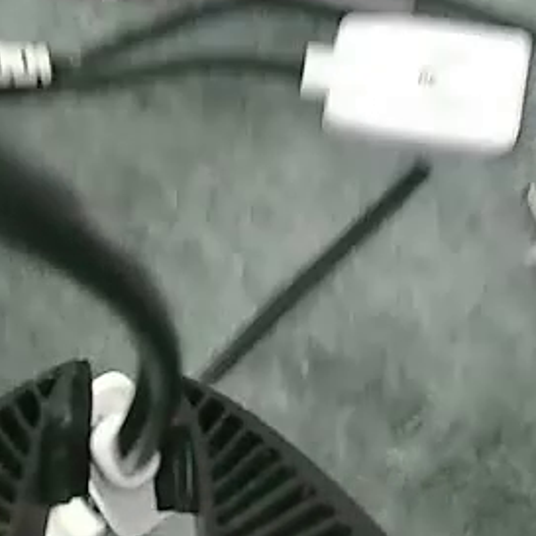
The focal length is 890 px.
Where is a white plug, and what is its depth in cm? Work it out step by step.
Location: (417, 81)
Edges: (305, 66), (525, 96)
Apparent span = √((525 - 305)² + (96 - 66)²) = 222 px
Physical span ≈ 5.7 cm
Distance from the camera = focal length × physical span / apparent span = 890 × 5.7 / 222 = 22.9 cm
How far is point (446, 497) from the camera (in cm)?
24.2
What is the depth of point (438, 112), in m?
0.233
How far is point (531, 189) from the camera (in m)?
0.261
